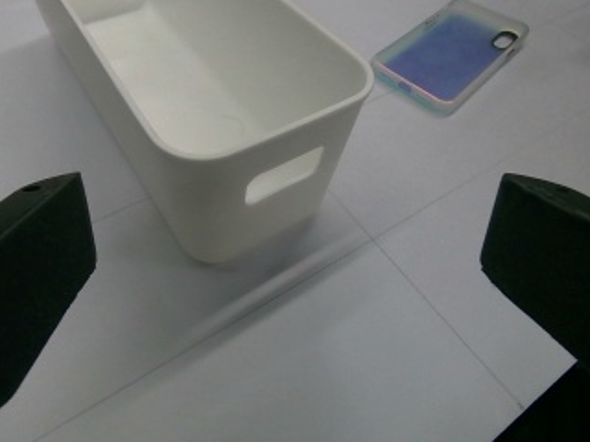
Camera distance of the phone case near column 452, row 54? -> about 34.9 centimeters
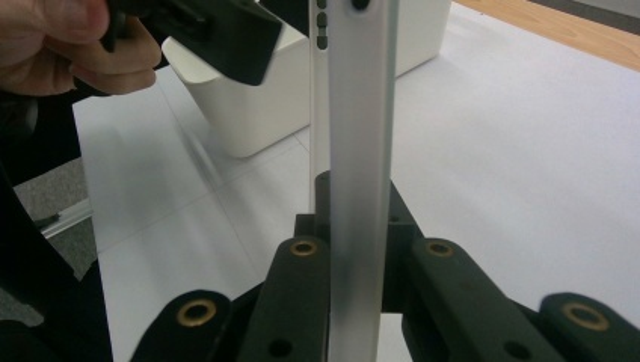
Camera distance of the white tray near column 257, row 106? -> about 27.5 centimeters
